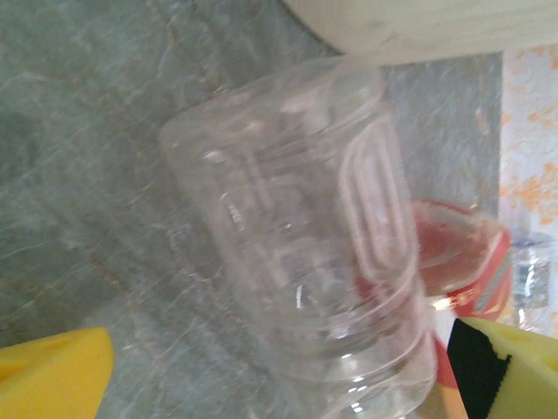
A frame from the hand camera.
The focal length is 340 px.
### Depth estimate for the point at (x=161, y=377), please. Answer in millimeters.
Around 125mm

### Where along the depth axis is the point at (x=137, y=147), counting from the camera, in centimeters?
Around 11cm

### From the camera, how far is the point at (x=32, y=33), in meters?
Around 0.09m

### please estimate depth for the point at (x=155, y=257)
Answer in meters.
Around 0.12m

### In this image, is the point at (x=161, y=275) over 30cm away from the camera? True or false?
False

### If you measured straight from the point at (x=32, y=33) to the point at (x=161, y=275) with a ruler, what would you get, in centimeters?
Around 8cm

